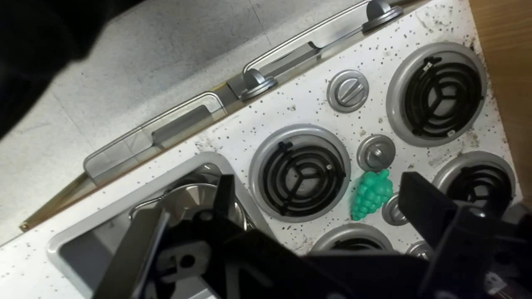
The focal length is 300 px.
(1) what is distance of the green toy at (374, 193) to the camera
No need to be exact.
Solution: Approx. 40 centimetres
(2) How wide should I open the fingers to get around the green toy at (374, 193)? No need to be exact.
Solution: Approx. 5 centimetres
